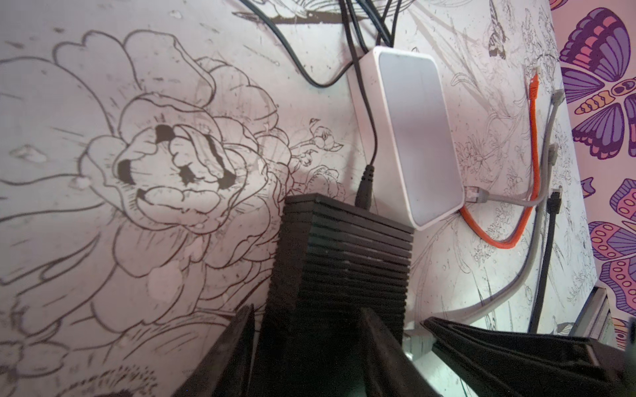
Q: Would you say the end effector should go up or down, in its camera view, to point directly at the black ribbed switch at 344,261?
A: That's a move up.
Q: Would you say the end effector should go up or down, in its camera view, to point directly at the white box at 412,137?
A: That's a move up.
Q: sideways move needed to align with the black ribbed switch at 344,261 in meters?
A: That's 0.017 m right.
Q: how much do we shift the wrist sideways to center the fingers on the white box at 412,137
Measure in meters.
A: 0.067 m right, more or less.
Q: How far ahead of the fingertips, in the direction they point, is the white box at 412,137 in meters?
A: The white box at 412,137: 0.074 m.
